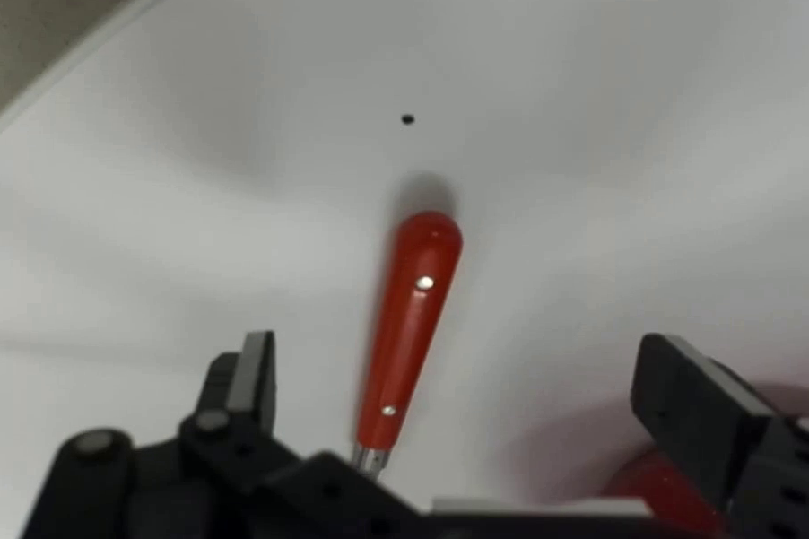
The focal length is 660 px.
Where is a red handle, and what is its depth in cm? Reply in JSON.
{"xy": [414, 326], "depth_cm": 17.3}
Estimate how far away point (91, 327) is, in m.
0.193
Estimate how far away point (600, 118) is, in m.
0.158
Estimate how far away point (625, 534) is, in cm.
9.3
